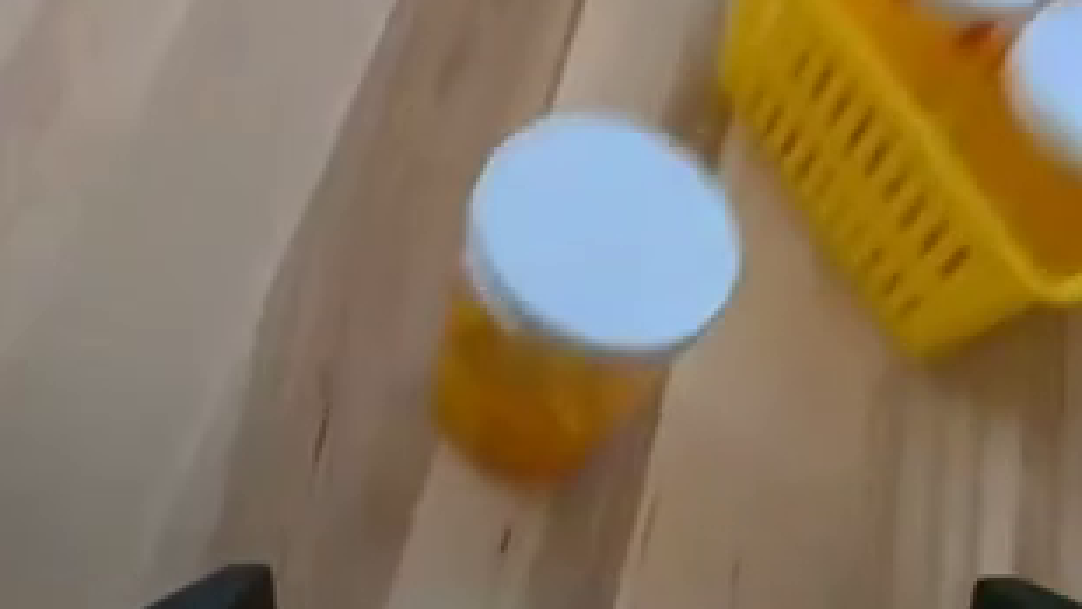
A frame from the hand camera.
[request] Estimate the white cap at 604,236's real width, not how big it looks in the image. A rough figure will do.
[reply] 4 cm
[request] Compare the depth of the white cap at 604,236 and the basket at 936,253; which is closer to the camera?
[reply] The white cap
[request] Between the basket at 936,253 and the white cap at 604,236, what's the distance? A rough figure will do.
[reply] 9 cm
